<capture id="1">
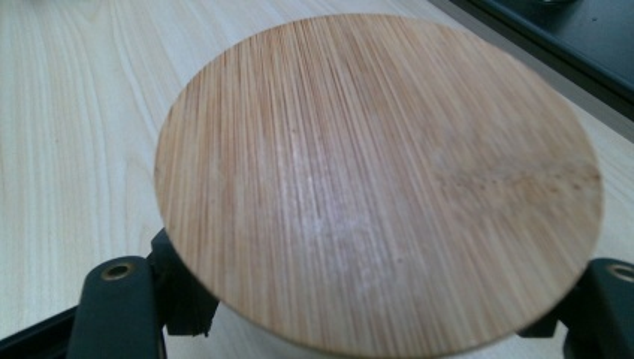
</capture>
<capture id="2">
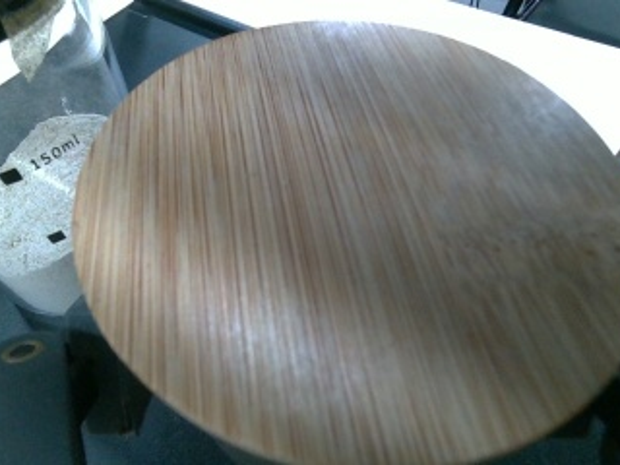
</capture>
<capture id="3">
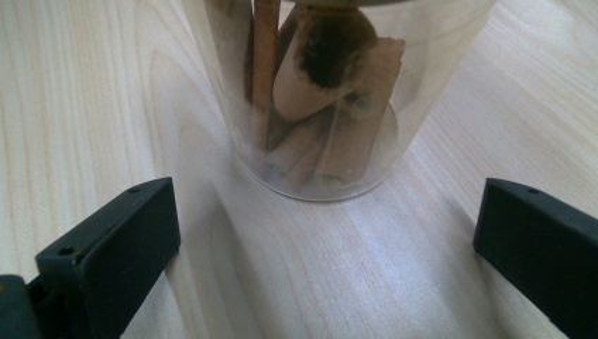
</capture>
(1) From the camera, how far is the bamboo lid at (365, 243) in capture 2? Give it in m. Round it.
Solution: Approximately 0.04 m.
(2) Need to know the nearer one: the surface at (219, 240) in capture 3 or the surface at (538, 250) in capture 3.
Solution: The surface at (538, 250) in capture 3, by the look of it.
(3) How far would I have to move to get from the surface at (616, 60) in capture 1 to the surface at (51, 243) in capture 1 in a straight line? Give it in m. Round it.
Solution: Approximately 0.29 m.
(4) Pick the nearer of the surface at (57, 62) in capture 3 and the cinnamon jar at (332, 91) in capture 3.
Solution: Looks like the cinnamon jar at (332, 91) in capture 3.
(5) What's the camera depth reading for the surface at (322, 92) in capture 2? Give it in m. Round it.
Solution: 0.06 m, roughly.
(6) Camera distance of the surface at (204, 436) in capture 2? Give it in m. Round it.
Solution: That's 0.11 m.
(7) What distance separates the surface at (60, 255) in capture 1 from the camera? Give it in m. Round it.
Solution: Its depth is about 0.13 m.
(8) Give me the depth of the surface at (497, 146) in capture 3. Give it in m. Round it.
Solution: Maybe 0.11 m.
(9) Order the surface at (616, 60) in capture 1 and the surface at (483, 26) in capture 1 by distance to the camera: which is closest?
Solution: The surface at (616, 60) in capture 1 is the nearer one.
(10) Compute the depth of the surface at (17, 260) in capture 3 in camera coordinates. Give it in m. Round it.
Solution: It's roughly 0.09 m from the lens.
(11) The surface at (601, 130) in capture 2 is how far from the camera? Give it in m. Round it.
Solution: It's roughly 0.20 m from the lens.
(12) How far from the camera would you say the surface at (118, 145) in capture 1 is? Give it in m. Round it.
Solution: The depth is 0.16 m.
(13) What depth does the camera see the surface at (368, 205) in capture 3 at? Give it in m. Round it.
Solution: Roughly 0.10 m from the viewpoint.
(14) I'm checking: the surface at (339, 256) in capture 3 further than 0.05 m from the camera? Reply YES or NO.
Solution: YES
